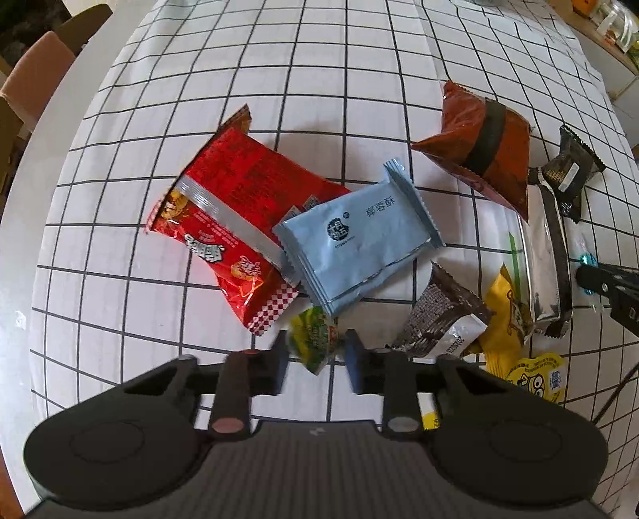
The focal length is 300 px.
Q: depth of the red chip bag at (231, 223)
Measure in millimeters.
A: 151 millimeters
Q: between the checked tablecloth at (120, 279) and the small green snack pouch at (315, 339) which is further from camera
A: the checked tablecloth
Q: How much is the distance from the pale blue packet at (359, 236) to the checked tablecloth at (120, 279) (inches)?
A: 6.4 inches
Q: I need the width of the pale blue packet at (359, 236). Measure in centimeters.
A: 5.3 centimeters
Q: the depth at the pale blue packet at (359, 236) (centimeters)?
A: 15.7 centimeters
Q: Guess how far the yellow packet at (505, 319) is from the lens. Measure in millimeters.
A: 130 millimeters
